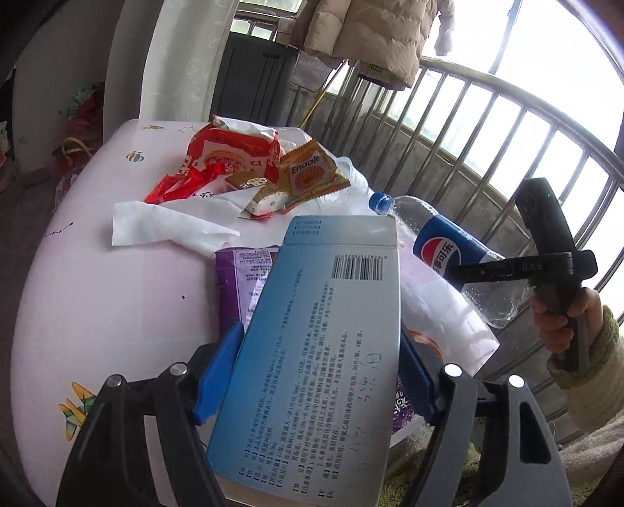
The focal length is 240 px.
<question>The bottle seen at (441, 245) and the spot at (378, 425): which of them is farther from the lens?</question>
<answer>the bottle seen at (441, 245)</answer>
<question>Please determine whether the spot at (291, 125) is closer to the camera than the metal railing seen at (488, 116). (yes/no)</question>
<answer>no</answer>
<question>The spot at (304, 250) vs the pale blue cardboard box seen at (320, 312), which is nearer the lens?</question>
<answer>the pale blue cardboard box seen at (320, 312)</answer>
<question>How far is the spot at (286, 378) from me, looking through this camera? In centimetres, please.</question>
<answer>~8.1 cm</answer>
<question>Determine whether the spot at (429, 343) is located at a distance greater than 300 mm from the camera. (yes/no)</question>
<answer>no</answer>
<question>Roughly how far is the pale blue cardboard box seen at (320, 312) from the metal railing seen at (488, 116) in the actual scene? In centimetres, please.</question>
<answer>~103.4 cm</answer>
